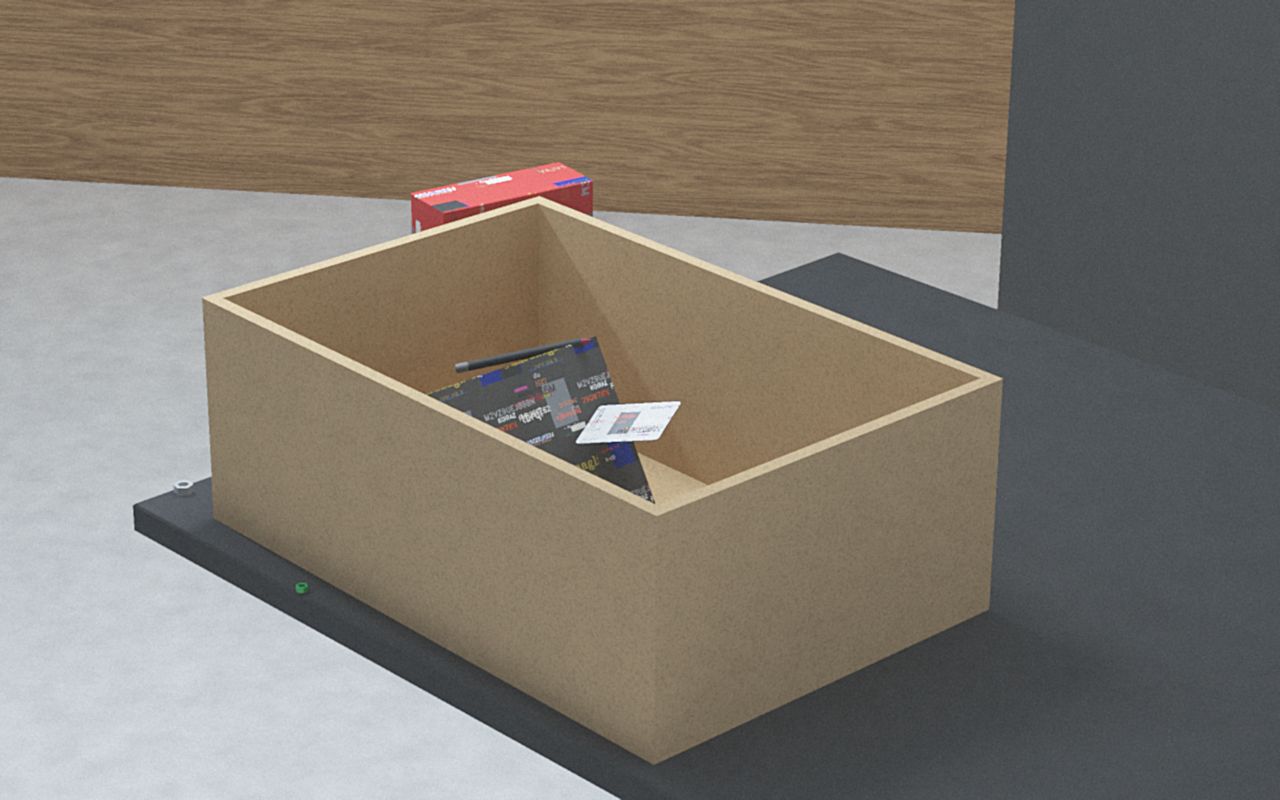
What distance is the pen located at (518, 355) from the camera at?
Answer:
About 2.80 m.
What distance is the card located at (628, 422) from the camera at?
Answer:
About 2.76 m.
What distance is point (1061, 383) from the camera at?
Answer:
About 3.17 m.
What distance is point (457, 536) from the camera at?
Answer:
About 2.58 m.
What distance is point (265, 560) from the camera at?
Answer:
About 2.79 m.
